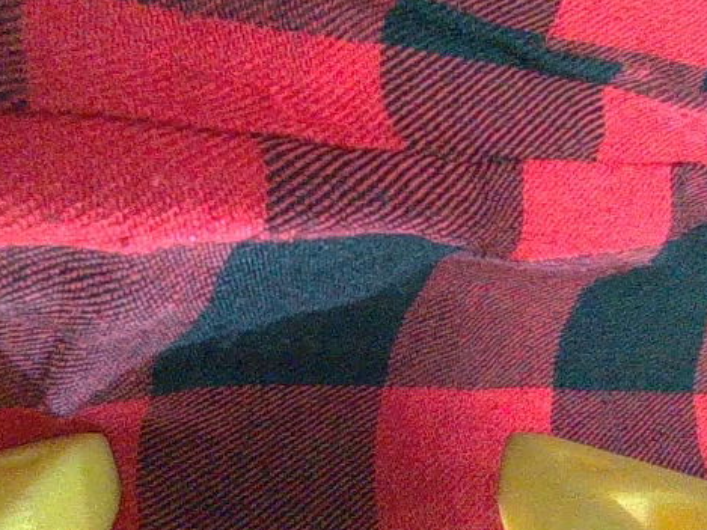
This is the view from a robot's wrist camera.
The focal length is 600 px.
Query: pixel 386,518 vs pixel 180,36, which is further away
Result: That's pixel 386,518.
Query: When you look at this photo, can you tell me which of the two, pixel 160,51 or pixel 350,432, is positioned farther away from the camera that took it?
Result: Pixel 350,432.
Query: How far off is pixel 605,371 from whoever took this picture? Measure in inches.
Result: Looks like 4.6 in.
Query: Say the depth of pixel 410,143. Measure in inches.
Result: Roughly 3.2 in.
